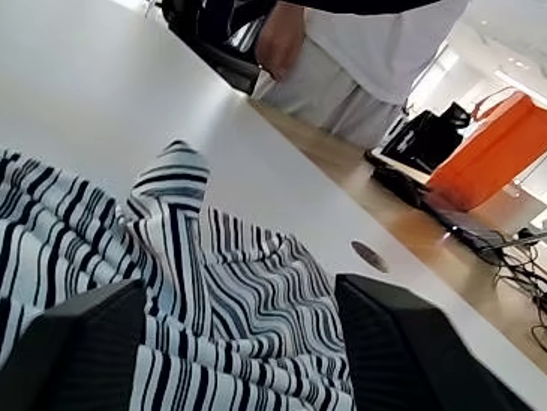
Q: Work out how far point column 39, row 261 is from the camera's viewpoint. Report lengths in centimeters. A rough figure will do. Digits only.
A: 19
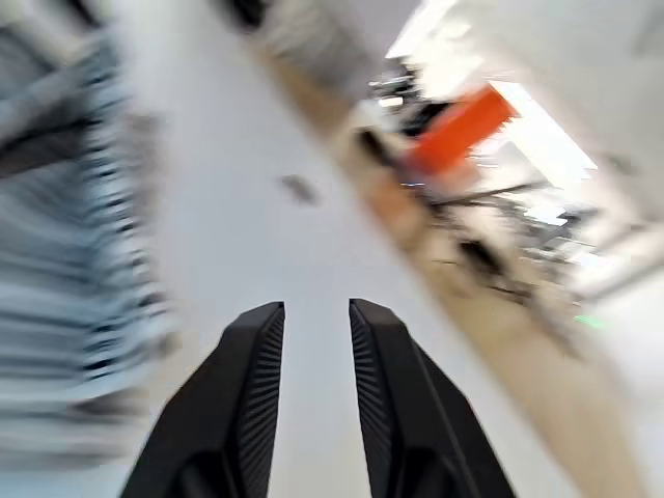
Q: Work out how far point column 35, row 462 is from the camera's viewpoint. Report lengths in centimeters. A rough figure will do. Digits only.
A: 11
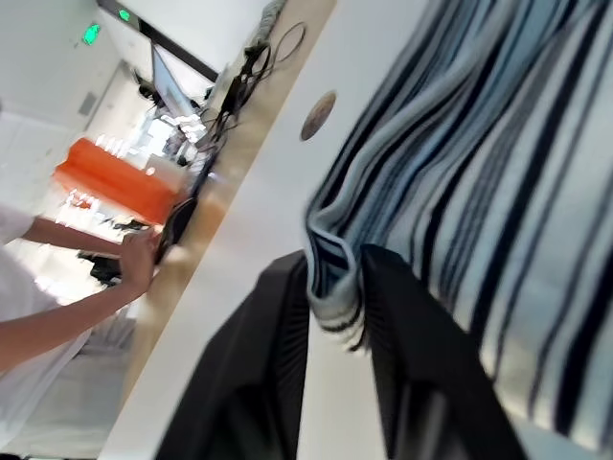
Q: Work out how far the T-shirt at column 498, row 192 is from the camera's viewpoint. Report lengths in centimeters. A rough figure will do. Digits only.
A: 9
